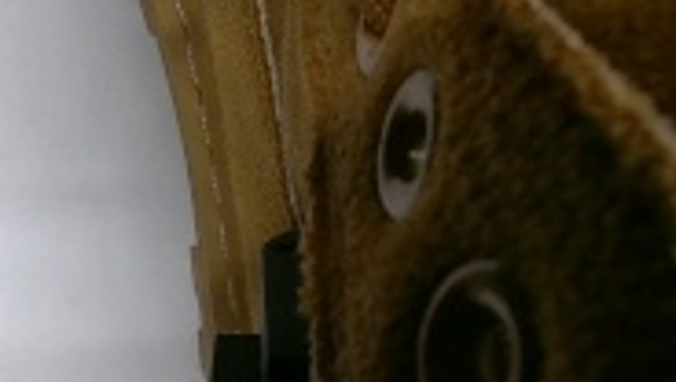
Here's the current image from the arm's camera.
Operator: Estimate how far from the lens the spot at x=145, y=266 is.
A. 11.5cm
B. 22.7cm
Robot: B
Operator: Can you tell how far the spot at x=126, y=152 is from the camera?
A. 22.3cm
B. 99.9cm
C. 47.3cm
D. 211.3cm
Robot: A
Operator: Estimate how far from the lens the spot at x=9, y=12 is.
A. 14.5cm
B. 31.0cm
C. 21.2cm
Robot: C
Operator: Roughly how far is the spot at x=145, y=266 from the spot at x=34, y=93 in the actual scene?
A. 5.7cm
B. 9.3cm
Robot: A
Operator: Let me know the depth of the spot at x=38, y=137.
A. 4.6cm
B. 12.9cm
C. 7.7cm
D. 21.6cm
Robot: D
Operator: I want to know how far the spot at x=38, y=137 is from the spot at x=126, y=152.
Robot: 2.4cm.
Operator: Find the distance between the spot at x=126, y=350 and the camera.
A. 4.9cm
B. 10.6cm
C. 22.8cm
Robot: C
